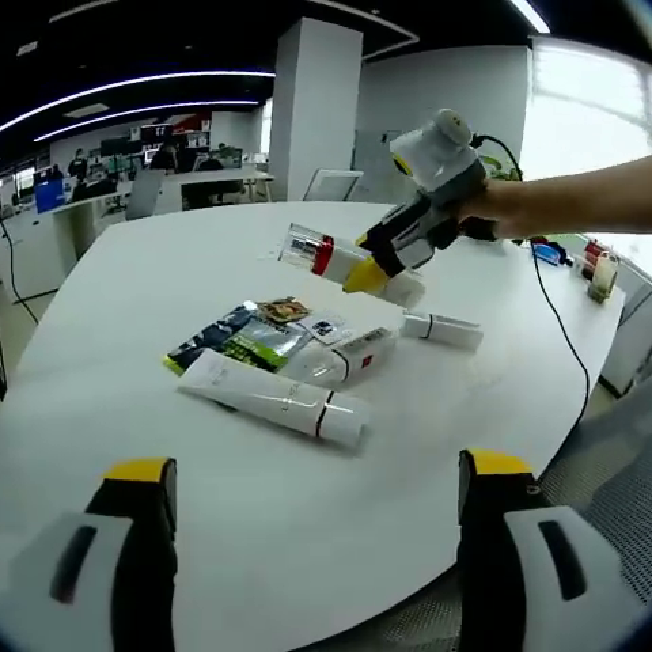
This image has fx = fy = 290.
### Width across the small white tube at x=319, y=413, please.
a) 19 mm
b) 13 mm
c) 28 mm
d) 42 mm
d) 42 mm

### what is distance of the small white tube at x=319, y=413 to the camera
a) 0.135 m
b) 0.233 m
b) 0.233 m

